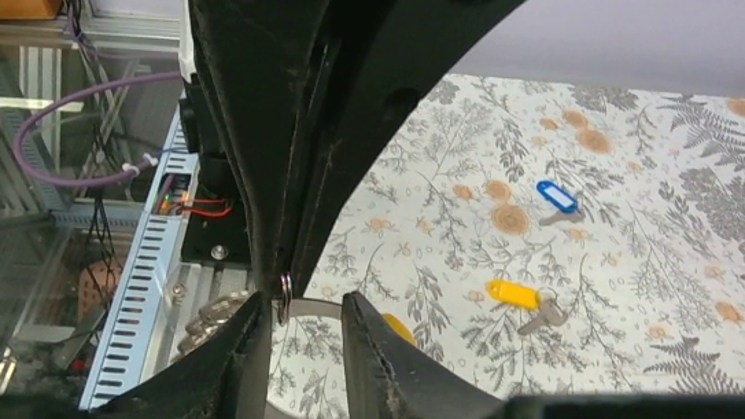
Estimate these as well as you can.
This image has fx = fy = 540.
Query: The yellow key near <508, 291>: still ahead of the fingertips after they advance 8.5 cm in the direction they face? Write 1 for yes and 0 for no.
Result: 1
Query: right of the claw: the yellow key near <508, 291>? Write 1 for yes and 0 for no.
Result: 1
